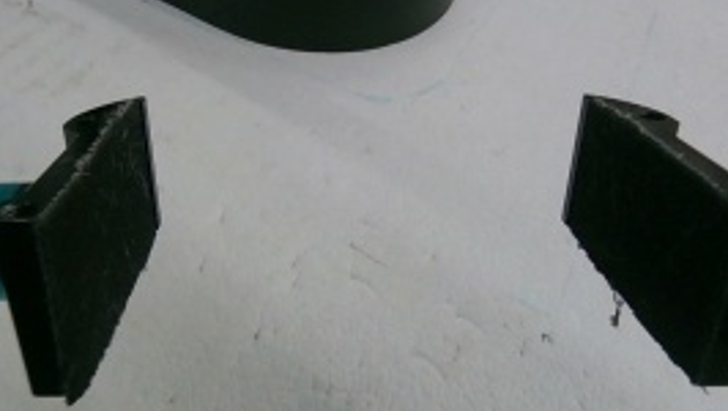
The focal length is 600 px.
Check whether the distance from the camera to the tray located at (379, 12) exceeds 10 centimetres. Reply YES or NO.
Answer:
YES
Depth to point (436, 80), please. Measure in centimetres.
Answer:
25.0
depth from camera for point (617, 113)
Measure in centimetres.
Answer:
10.1
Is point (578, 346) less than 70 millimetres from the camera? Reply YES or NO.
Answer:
NO
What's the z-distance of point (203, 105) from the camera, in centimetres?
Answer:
21.9
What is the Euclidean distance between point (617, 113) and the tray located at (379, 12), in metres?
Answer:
0.159
